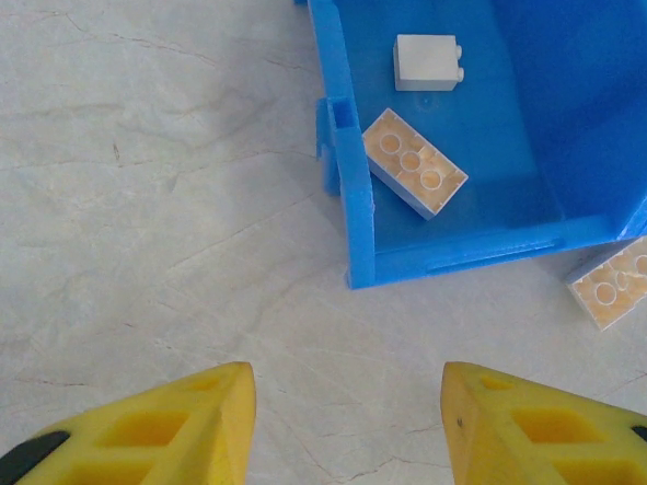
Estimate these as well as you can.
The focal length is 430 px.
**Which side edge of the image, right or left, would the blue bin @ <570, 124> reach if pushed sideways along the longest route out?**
left

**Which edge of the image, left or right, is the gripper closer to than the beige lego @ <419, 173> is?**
left

